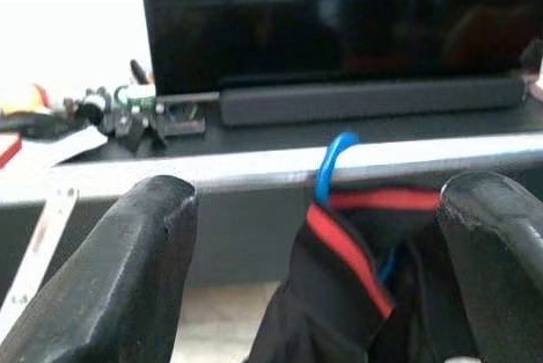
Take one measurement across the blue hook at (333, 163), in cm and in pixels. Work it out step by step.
Physical size: about 4.6 cm
Edges: (316, 197), (350, 132)
Apparent size = sqrt((350 - 316)^2 + (197 - 132)^2) = 73 px
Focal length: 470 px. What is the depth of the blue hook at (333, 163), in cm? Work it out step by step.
Distance from the camera = focal length * physical size / apparent size = 470 * 4.6 / 73 = 29.6 cm
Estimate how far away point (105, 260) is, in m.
0.07
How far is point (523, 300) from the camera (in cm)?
6.8
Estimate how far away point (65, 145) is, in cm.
97.5
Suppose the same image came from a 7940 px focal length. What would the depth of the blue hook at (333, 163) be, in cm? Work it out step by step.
Distance from the camera = focal length * physical size / apparent size = 7940 * 4.6 / 73 = 500.3 cm
